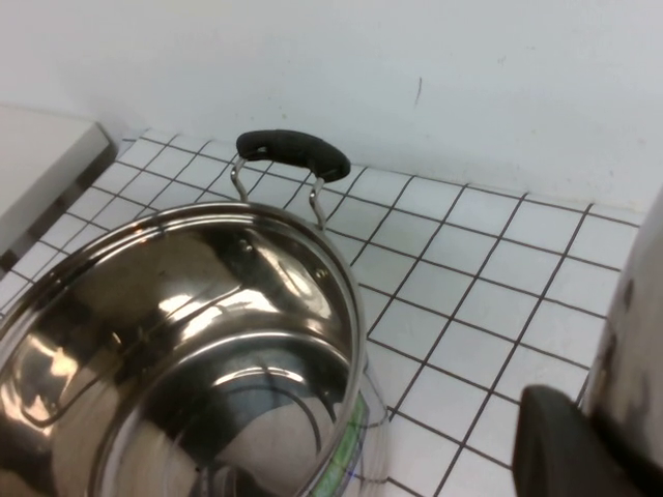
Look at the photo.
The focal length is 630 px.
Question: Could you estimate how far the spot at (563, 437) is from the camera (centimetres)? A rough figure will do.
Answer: 9 centimetres or so.

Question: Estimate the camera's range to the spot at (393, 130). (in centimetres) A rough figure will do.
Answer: About 50 centimetres from the camera.

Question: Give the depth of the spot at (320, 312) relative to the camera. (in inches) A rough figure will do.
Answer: 15 inches or so.

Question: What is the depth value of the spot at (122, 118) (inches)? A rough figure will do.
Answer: It's roughly 27 inches from the lens.

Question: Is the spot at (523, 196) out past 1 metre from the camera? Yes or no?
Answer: No

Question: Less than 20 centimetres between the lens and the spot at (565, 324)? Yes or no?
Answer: No

